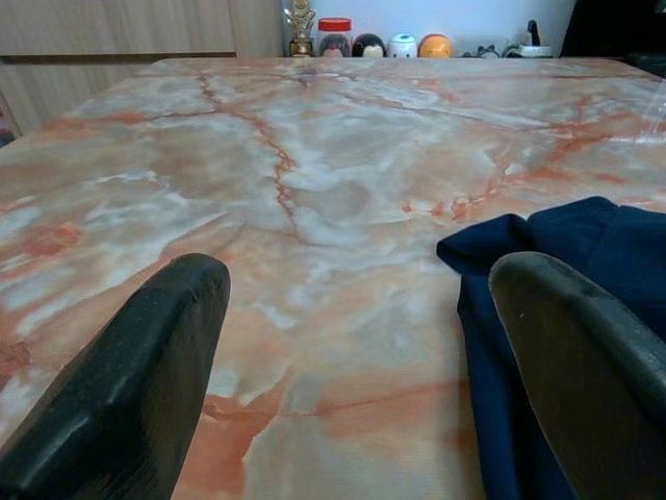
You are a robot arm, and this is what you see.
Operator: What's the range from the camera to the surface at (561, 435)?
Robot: 7.6cm
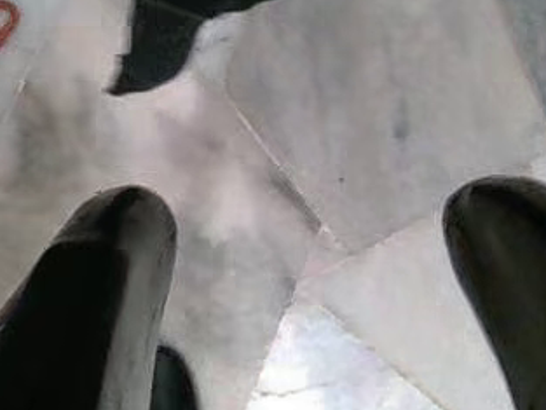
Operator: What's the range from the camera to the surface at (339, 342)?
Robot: 66.3cm
